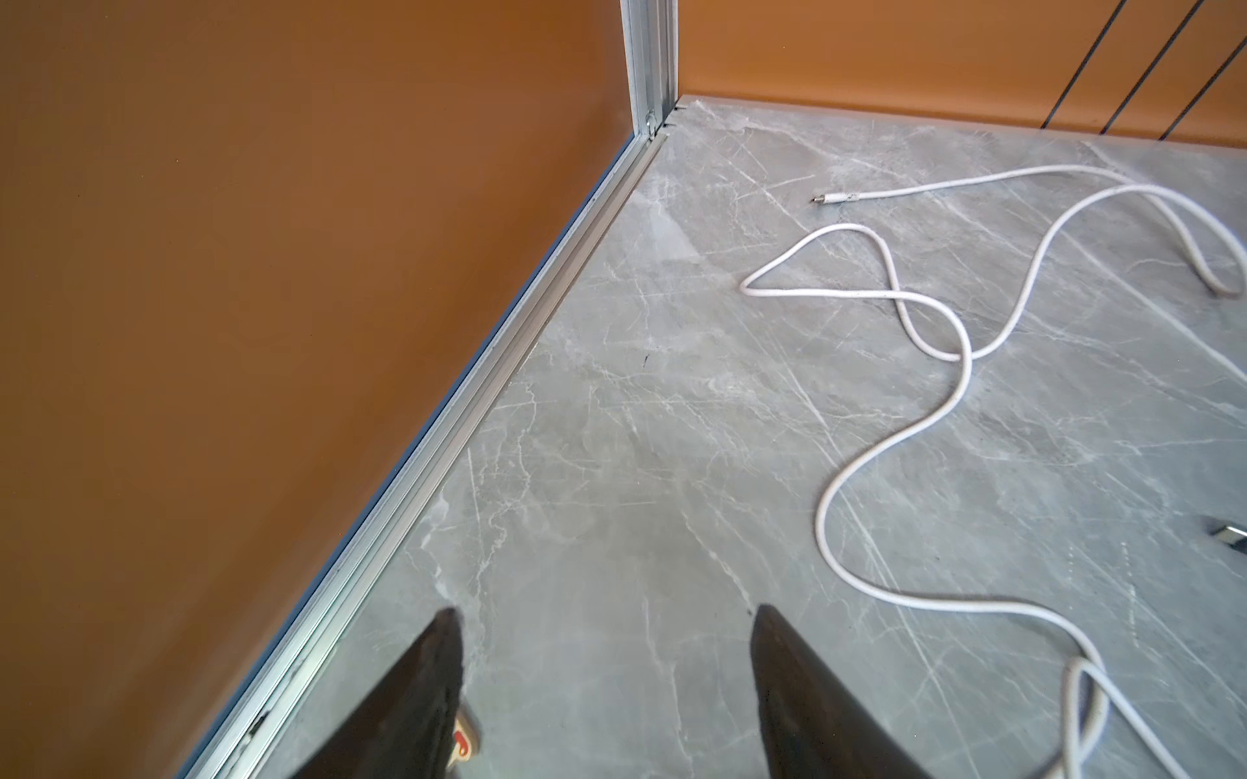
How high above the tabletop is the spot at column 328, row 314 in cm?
7.9 centimetres

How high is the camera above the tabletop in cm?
22.7 centimetres

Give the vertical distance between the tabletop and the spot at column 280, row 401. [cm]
6.4 centimetres

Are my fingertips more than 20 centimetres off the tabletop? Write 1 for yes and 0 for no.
0

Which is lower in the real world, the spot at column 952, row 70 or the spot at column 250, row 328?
The spot at column 952, row 70

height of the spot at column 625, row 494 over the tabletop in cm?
0.0 centimetres

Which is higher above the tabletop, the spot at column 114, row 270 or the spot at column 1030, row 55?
The spot at column 114, row 270

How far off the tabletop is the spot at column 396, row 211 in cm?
9.1 centimetres

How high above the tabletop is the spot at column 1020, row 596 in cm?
0.0 centimetres

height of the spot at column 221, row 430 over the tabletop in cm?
7.4 centimetres

